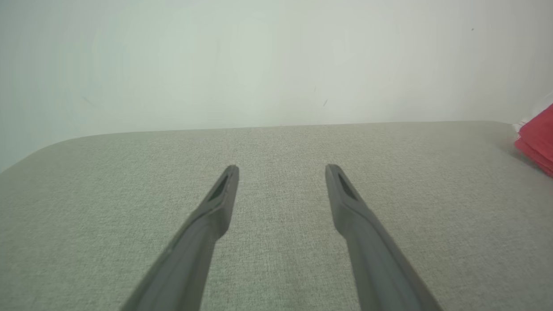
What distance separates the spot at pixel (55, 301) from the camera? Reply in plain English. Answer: The spot at pixel (55, 301) sits about 150 millimeters away.
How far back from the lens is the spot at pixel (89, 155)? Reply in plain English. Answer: It's roughly 333 millimeters from the lens.
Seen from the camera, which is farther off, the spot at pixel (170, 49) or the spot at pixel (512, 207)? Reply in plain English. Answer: The spot at pixel (170, 49) lies farther out.
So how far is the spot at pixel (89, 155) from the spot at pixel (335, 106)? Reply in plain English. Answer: Roughly 563 millimeters in a straight line.
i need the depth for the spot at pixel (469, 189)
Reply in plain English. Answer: Its depth is about 258 millimeters.
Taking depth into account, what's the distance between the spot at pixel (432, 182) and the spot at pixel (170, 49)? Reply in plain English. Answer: ~574 millimeters
